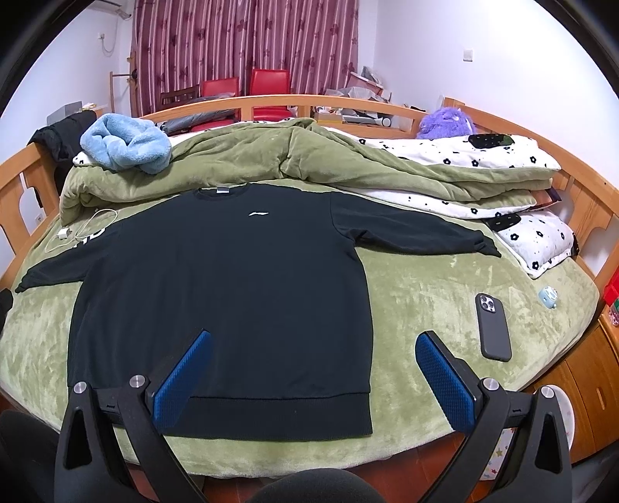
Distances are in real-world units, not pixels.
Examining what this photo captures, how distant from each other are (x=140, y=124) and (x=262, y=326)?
1.02 metres

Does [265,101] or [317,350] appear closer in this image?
[317,350]

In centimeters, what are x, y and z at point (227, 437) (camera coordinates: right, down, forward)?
(-10.2, 20.4, 21.2)

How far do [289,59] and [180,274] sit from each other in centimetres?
241.5

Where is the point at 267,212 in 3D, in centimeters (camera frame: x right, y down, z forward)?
(-11.3, -12.5, 56.5)

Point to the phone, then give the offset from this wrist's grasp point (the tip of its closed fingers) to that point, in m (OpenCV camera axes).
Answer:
(492,327), offset (0.331, 0.083, 0.213)

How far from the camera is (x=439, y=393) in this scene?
81 millimetres

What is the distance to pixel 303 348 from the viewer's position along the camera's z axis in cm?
30.7

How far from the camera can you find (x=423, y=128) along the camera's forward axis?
41.22 inches

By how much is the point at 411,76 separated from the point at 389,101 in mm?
444

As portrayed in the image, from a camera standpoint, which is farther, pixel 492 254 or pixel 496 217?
pixel 496 217

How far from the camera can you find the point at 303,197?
627 mm

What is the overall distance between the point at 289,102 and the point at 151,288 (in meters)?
1.01

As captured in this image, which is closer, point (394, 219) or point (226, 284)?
point (226, 284)

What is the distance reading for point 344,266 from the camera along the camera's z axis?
1.418 ft

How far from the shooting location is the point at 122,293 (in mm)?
342

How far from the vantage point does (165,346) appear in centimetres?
28.2

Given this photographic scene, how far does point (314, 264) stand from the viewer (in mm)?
434
